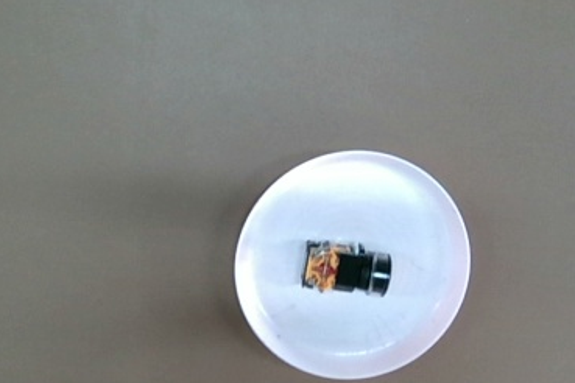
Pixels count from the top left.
Judged by actual dimensions rather than image size, the smaller of the tiny black orange-ended switch and the plate @ [368, 198] is the tiny black orange-ended switch.
The way the plate @ [368, 198] must go, vertically in the frame, to land at the tiny black orange-ended switch is down.
